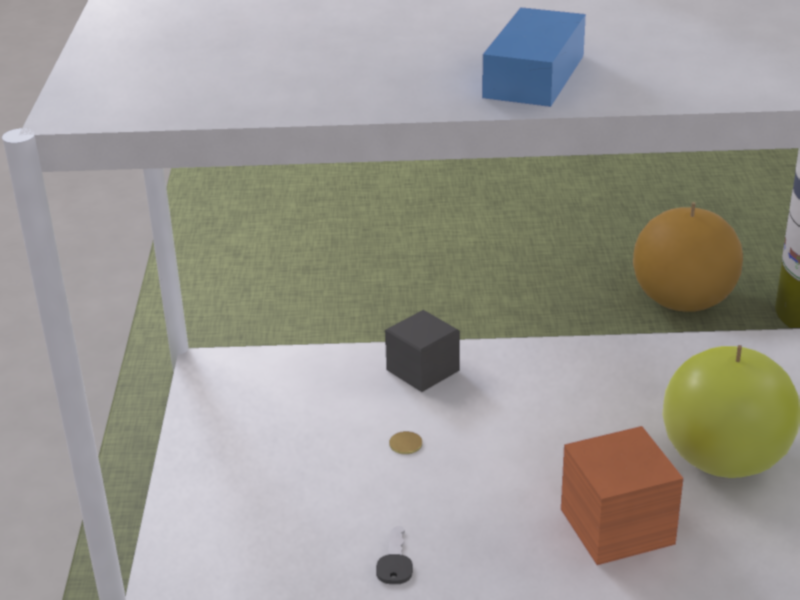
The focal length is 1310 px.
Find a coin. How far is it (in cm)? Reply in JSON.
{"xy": [405, 442], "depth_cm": 78.3}
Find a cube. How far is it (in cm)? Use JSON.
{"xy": [422, 350], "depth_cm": 81.0}
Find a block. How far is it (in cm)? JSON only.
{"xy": [533, 56], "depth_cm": 52.1}
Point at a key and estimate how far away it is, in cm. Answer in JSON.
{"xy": [395, 561], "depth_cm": 69.8}
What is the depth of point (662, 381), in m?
0.831
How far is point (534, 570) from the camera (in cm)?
69.4
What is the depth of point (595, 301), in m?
0.941
